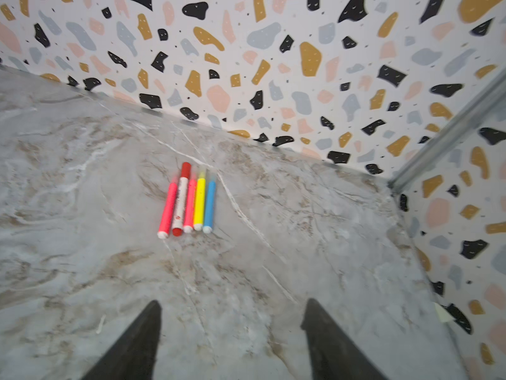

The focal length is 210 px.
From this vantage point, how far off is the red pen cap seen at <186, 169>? Roughly 394 millimetres.
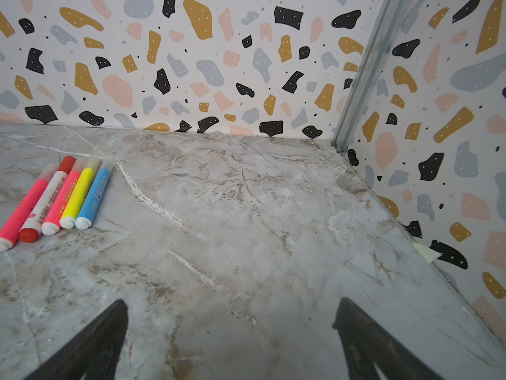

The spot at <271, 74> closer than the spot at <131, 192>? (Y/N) N.
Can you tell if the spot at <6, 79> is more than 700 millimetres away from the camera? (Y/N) N.
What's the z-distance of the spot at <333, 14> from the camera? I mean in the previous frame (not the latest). Roughly 381 millimetres.
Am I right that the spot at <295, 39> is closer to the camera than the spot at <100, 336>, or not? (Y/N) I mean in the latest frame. N.
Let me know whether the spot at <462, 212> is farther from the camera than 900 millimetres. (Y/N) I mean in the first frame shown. N.
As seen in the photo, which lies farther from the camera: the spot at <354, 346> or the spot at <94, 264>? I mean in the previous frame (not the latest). The spot at <94, 264>.
